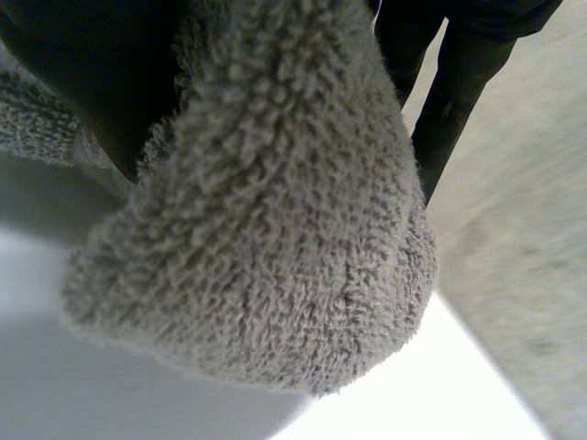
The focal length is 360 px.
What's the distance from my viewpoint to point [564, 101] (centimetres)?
54.8 cm.
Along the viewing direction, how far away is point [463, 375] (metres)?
About 0.387 m from the camera.
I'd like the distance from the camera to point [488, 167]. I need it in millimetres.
It's 593 mm away.
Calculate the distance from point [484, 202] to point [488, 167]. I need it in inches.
Best guess: 2.3 in.
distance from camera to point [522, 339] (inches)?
Maybe 20.9 in.
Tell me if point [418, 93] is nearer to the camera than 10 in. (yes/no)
No.
